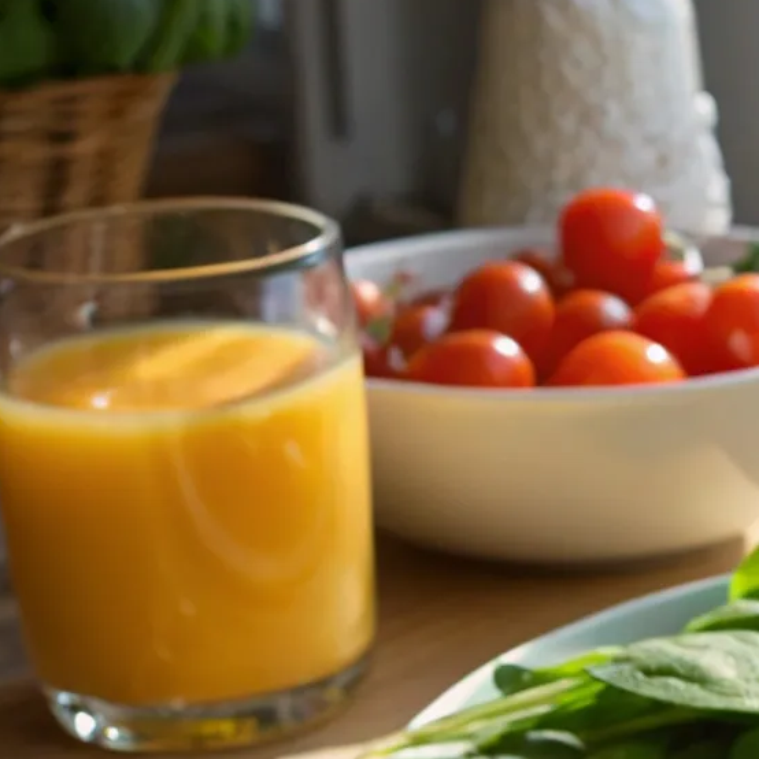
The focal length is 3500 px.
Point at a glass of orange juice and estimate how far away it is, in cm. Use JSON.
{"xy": [182, 469], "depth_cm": 75.6}
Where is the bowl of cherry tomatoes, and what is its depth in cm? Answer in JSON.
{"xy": [607, 378], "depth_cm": 86.0}
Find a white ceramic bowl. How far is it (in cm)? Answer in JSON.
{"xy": [611, 433], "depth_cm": 84.9}
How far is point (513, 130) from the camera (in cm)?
101.7
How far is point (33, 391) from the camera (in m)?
0.761
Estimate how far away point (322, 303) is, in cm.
78.4
